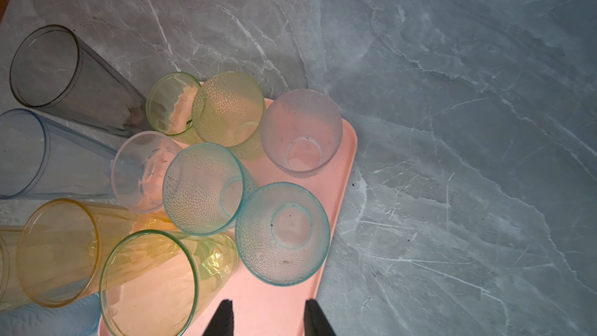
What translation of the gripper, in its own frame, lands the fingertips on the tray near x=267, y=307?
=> 0.008 m to the left / 0.172 m down / 0.130 m forward
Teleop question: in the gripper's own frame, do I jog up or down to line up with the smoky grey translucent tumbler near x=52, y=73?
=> Up
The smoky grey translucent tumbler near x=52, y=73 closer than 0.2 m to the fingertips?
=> Nope
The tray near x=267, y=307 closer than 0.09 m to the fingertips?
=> Nope
